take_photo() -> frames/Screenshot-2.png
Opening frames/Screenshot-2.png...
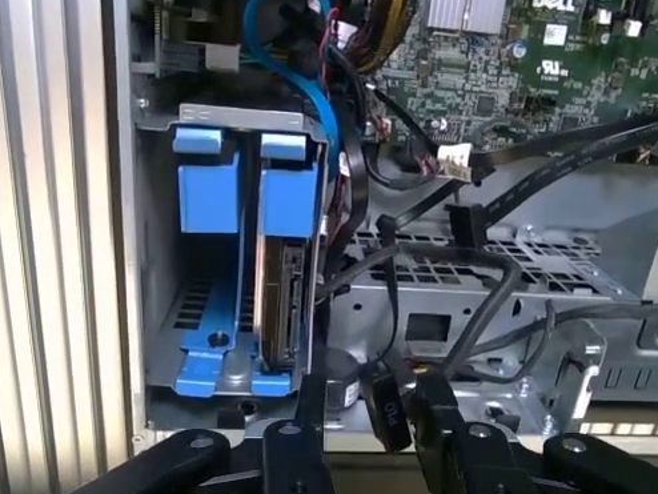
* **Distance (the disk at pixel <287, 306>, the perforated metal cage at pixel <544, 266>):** 0.186 metres
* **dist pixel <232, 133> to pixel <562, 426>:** 0.204 metres
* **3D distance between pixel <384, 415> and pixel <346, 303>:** 0.128 metres
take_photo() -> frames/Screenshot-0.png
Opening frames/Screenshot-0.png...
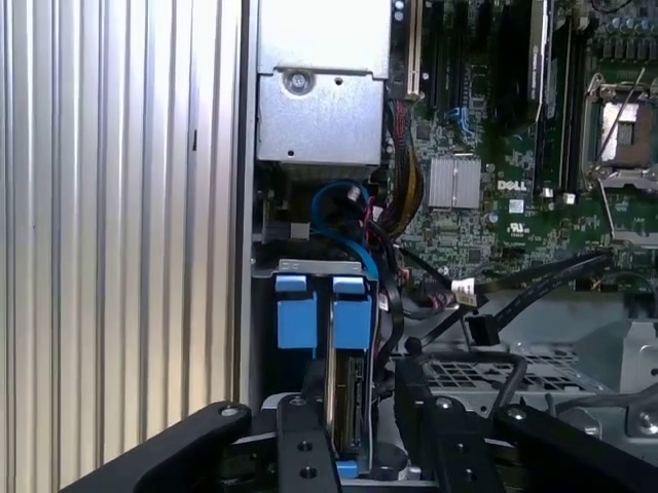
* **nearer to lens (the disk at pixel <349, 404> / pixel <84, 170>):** the disk at pixel <349, 404>
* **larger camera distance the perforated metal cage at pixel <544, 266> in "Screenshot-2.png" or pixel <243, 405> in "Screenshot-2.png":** the perforated metal cage at pixel <544, 266> in "Screenshot-2.png"
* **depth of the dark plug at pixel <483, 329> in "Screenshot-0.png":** 0.186 metres
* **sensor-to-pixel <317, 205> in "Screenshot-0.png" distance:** 0.281 metres
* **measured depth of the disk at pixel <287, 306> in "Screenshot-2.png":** 0.223 metres
